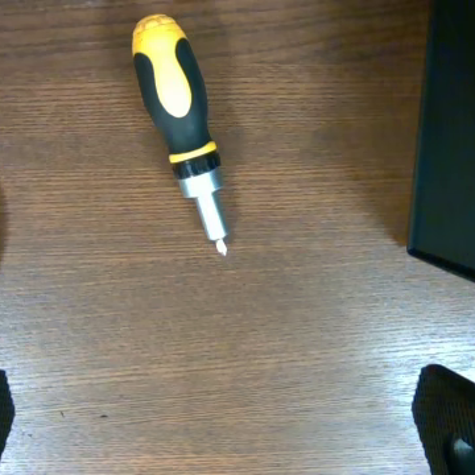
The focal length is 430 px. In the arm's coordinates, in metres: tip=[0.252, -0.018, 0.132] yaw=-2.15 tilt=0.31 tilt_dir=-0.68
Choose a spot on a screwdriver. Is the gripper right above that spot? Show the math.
Screwdriver: at (172, 87)
Going straight down, the gripper lands at: (206, 260)
Gap right in the image ≈ -0.017 m
Gap up in the image ≈ 0.087 m
Image right, in the arm's axes = (cos(yaw), sin(yaw)) = (cos(-2.15), sin(-2.15)) = (-0.547, -0.837)
Image up, in the arm's axes = (-sin(yaw), cos(yaw)) = (0.837, -0.547)
Move = gap right × image right + gap up × image up = -0.017 × (-0.547, -0.837) + 0.087 × (0.837, -0.547) = (0.082, -0.033) m
Goal = tip + move = (0.252, -0.018) + (0.082, -0.033) = (0.334, -0.051) m
Length of the move = √(0.082² + (-0.033)²) = 0.088 m
Lined up (within 0.02 m)? 0.088 ≥ 0.02, so no
